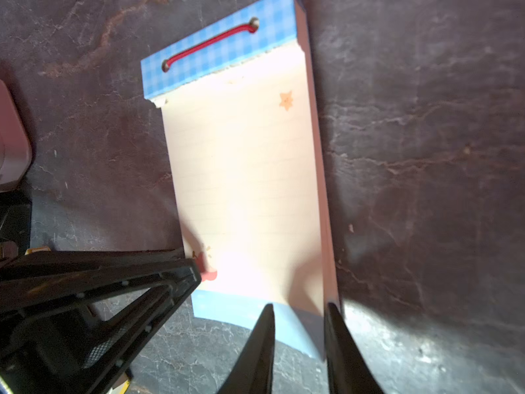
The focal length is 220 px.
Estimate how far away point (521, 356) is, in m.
0.09
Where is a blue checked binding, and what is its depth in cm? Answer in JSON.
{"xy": [274, 12], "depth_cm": 9.0}
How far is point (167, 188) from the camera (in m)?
0.15
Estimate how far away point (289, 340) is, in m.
0.11
